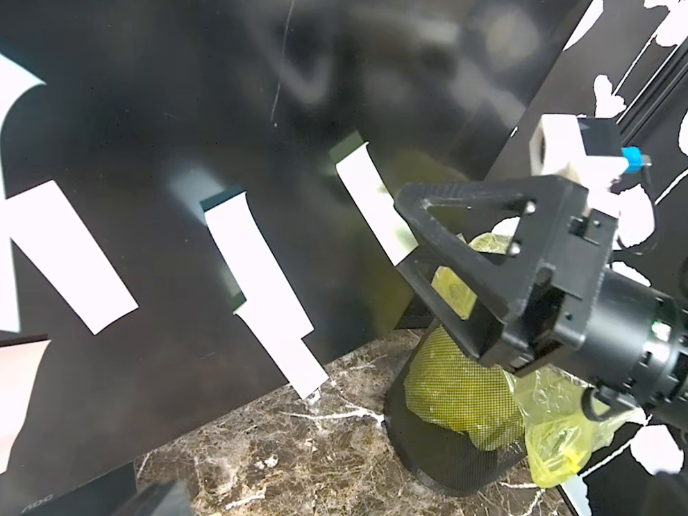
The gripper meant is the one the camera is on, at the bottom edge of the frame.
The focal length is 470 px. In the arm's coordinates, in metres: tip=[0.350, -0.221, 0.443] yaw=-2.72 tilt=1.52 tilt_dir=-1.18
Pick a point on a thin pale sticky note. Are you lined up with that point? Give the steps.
Thin pale sticky note: at (10, 371)
Where the gripper would land if it went straight down: below the picture
Error right in the picture ~ -0.119 m
Error up in the picture ~ 0.082 m
Picture right, in the arm's axes = (cos(yaw), sin(yaw)) = (cos(-2.72), sin(-2.72)) = (-0.912, -0.409)
Picture up, in the arm's axes = (-sin(yaw), cos(yaw)) = (0.409, -0.912)
Move = error right * picture right + error up * picture up = -0.119 * (-0.912, -0.409) + 0.082 * (0.409, -0.912) = (0.142, -0.026) m
New position = tip + move = (0.350, -0.221) + (0.142, -0.026) = (0.492, -0.247) m
Distance to move = sqrt(0.142**2 + (-0.026)**2) = 0.144 m
Lined up (within 0.02 m)? 0.144 >= 0.02, so no
